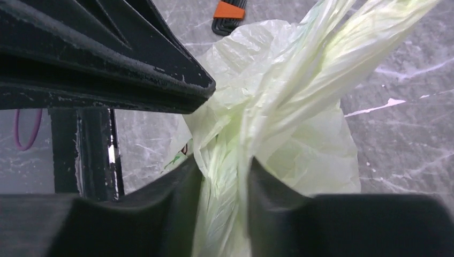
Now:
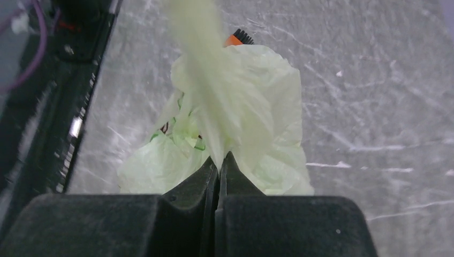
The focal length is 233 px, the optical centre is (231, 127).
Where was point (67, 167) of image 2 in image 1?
[117, 191]
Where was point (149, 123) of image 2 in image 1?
[170, 128]
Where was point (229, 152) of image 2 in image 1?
moved
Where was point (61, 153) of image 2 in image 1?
[109, 181]
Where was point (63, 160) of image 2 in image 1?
[113, 187]
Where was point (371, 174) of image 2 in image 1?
[437, 100]
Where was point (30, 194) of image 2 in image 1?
hidden
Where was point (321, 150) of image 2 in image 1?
[362, 94]
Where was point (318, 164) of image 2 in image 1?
[362, 110]
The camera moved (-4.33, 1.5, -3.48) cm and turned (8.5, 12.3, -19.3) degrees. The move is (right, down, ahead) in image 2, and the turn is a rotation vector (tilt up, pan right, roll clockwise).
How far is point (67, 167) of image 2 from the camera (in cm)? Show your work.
Match in image 1: (117, 191)
Lens distortion: small
With the camera's turn undone = (117, 191) rotated by (-8.5, -12.3, 19.3) degrees = (14, 183)
Disparity in x = 14 - 67 = -53 px
Pixels from centre = 14 - 231 = -217 px
Depth = (focal length * move right - pixels from centre * move ahead) / disparity = (233 * (-4.33) - (-217) * (-3.48)) / (-53) = (-1008.89 - 755.16) / (-53) = -1764.05 / (-53) = 33.3 cm
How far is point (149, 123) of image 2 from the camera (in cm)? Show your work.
Match in image 1: (170, 128)
Lens distortion: small
With the camera's turn undone = (170, 128) rotated by (-8.5, -12.3, 19.3) degrees = (110, 133)
Disparity in x = 110 - 149 = -39 px
Pixels from centre = 110 - 231 = -121 px
Depth = (focal length * move right - pixels from centre * move ahead) / disparity = (233 * (-4.33) - (-121) * (-3.48)) / (-39) = (-1008.89 - 421.08) / (-39) = -1429.97 / (-39) = 36.7 cm
